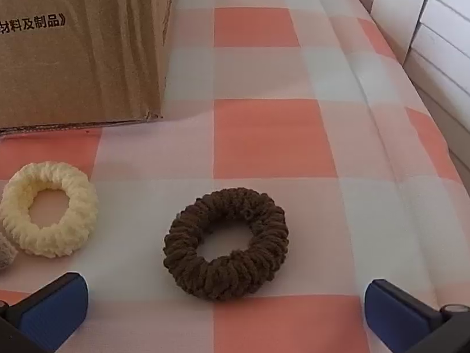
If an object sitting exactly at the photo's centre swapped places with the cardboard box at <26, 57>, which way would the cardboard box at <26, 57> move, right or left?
right
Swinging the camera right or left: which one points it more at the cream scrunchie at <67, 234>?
left
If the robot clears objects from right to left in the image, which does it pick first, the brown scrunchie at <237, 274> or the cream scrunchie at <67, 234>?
the brown scrunchie
